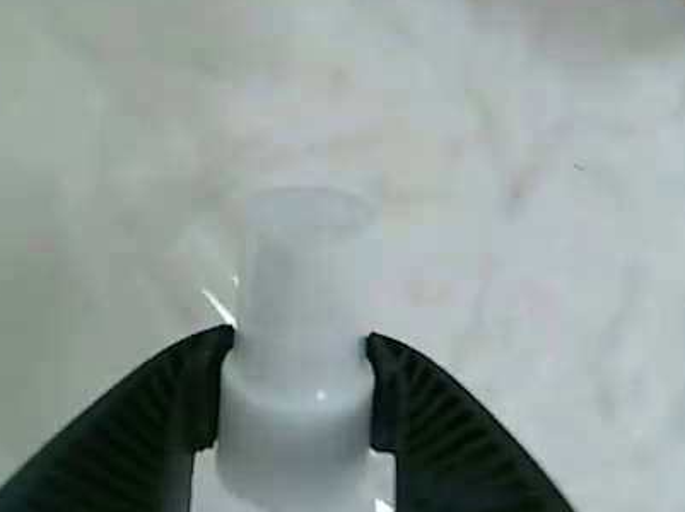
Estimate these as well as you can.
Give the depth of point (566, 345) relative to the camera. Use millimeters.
215mm

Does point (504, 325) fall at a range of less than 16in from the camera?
Yes

